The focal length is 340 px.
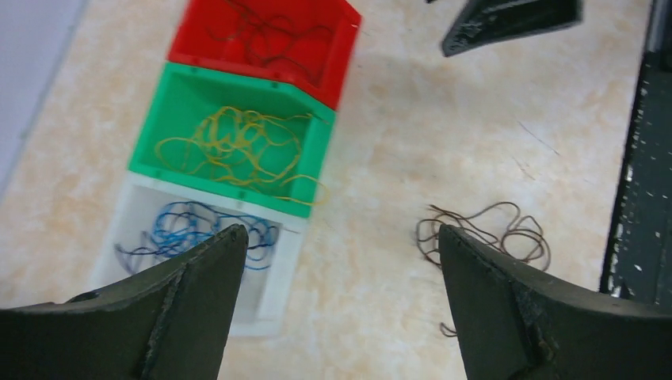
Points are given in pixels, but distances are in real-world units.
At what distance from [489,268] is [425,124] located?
319 millimetres

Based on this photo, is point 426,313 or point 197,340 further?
point 426,313

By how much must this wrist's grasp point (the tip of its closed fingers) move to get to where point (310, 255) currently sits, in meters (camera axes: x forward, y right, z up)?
(0.232, -0.035, -0.053)

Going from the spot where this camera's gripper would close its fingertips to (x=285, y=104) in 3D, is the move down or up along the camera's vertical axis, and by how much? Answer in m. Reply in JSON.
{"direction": "up", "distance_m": 0.110}

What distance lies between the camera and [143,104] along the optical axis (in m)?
0.438

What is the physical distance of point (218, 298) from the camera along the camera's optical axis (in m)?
0.114

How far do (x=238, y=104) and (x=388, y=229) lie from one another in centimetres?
22.3

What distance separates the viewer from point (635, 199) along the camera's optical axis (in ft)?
1.164

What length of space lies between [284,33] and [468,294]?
0.405 metres

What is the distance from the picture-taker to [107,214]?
1.365 feet

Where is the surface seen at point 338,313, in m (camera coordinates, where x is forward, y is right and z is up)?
(0.368, -0.003, -0.133)

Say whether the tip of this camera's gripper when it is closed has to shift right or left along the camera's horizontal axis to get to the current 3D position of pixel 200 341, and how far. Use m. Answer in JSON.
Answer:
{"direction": "left", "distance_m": 0.042}

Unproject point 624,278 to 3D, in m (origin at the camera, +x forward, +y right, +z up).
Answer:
(0.343, 0.287, -0.090)

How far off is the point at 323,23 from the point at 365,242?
25.9 centimetres

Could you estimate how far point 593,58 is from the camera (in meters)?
0.386

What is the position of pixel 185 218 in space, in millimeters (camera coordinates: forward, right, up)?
(384, -175, -32)

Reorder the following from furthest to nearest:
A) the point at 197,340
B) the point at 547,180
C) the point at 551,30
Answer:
the point at 547,180 → the point at 551,30 → the point at 197,340

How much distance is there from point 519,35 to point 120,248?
384 mm

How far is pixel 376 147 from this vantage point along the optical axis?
0.395 m

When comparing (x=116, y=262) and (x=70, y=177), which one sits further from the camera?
(x=70, y=177)

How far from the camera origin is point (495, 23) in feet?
0.706

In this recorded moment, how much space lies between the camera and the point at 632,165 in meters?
0.361

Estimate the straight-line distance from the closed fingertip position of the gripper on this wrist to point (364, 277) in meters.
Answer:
0.236

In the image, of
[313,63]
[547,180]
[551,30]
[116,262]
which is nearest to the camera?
[551,30]

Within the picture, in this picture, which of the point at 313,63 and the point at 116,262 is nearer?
the point at 116,262

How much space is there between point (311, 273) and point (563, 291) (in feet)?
1.048

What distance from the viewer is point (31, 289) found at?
0.409 meters
